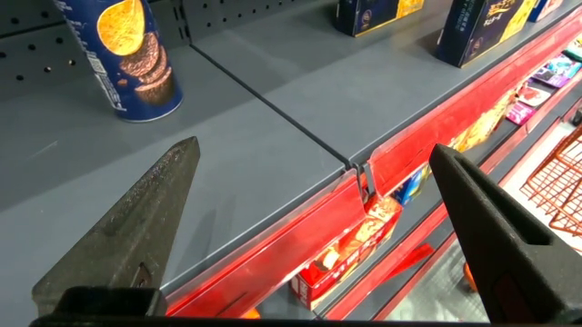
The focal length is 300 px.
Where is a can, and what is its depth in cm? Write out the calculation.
Pixel: (112, 24)
Endpoints: (92, 67), (158, 31)
Size in pixels = √((158 − 92)² + (67 − 31)²) = 75 px
Real size ≈ 5.9 cm
Distance = focal length × real size / size in pixels = 300 × 5.9 / 75 = 23.6 cm
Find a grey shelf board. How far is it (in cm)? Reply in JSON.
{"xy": [352, 86], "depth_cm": 31.5}
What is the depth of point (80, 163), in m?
0.24
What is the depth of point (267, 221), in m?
0.21
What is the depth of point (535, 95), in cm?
91.8
